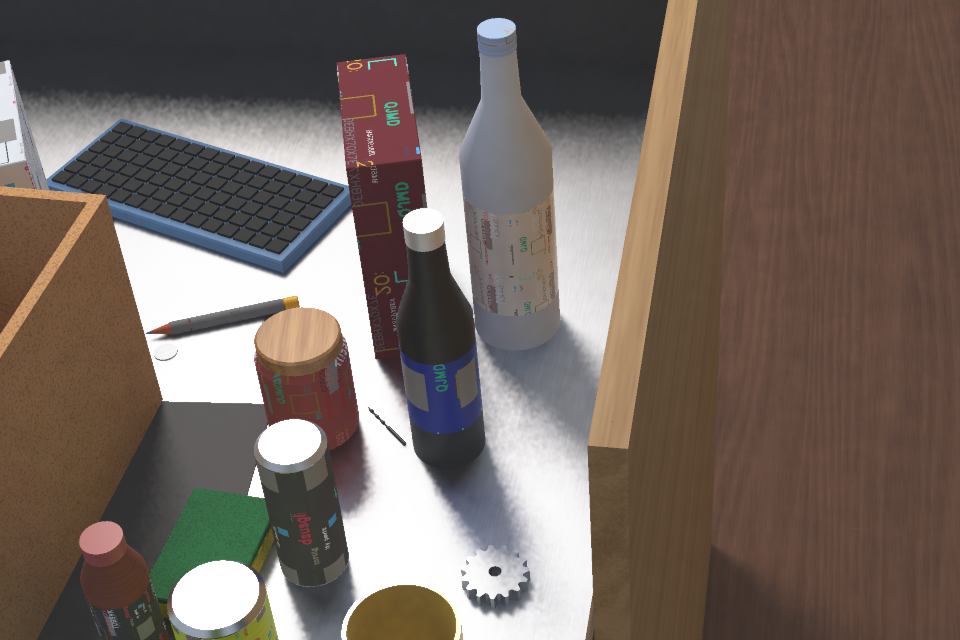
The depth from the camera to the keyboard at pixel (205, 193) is 1.58 metres.
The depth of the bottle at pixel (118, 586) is 1.11 metres.
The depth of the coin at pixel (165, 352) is 1.43 metres.
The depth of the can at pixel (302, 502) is 1.15 metres.
